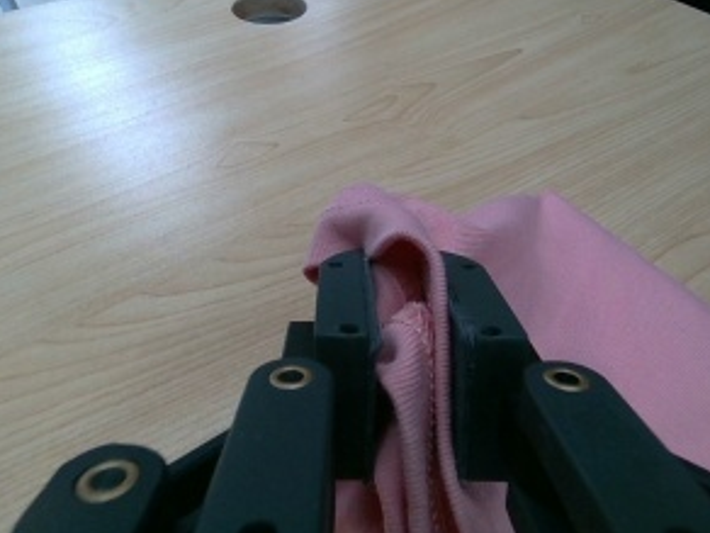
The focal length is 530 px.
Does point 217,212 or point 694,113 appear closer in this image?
point 217,212

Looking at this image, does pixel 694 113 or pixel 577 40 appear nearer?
pixel 694 113

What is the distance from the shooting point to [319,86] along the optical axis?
0.942ft

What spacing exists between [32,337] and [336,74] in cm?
20.4

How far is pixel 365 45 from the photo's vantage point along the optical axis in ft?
1.05

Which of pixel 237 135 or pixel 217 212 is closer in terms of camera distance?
pixel 217 212

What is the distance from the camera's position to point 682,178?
0.802 ft

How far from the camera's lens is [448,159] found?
0.817 ft

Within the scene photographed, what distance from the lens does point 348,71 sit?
0.30m

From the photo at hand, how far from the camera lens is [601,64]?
313mm

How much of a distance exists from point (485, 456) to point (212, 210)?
0.565 ft

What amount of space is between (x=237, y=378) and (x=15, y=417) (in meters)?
0.07

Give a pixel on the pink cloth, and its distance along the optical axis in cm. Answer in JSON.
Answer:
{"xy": [618, 324], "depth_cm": 15.4}

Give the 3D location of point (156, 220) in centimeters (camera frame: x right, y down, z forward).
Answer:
(-8.2, -1.9, 21.7)

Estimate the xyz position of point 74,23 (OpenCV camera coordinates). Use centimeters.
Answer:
(-17.7, -15.3, 32.7)

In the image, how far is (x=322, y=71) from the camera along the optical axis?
11.71 inches

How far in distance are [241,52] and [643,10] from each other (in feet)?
0.91

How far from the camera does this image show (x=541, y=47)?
0.33 metres
